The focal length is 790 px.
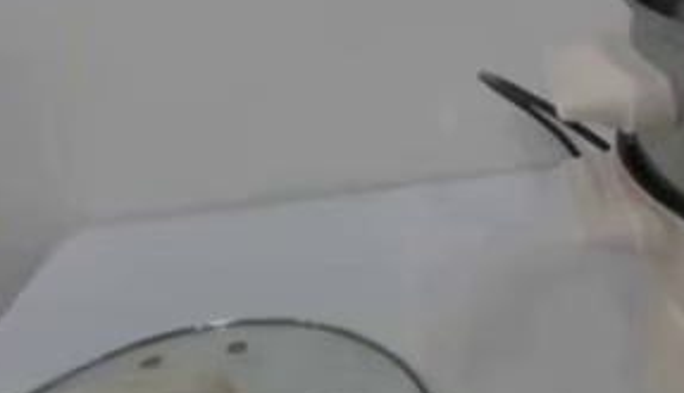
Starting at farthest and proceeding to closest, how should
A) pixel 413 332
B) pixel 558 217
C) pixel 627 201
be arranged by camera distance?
pixel 558 217
pixel 413 332
pixel 627 201

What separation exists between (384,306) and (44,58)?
0.340 m

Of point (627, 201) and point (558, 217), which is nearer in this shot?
point (627, 201)

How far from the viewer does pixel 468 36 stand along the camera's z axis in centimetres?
64.0

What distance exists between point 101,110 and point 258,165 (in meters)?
0.131

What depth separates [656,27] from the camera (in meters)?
0.287

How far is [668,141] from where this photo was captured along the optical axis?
0.994ft

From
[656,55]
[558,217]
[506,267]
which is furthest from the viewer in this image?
[558,217]

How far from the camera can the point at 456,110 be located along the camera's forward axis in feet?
2.190

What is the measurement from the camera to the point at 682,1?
384mm

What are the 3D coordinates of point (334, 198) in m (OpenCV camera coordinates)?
(-0.003, 0.003, 0.698)

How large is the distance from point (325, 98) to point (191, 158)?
0.412 ft

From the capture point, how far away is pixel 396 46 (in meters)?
0.648

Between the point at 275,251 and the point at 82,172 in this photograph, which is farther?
the point at 82,172

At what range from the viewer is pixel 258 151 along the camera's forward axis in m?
0.692

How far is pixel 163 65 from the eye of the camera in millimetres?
665

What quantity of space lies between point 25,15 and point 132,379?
0.356m

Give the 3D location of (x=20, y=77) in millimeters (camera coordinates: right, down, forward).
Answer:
(-248, -92, 675)

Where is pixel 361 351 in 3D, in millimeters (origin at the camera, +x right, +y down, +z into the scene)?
(13, 97, 494)

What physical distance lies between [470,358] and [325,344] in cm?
9.5

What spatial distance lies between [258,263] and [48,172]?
211 mm

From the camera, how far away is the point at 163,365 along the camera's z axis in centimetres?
51.0

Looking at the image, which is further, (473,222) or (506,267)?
(473,222)
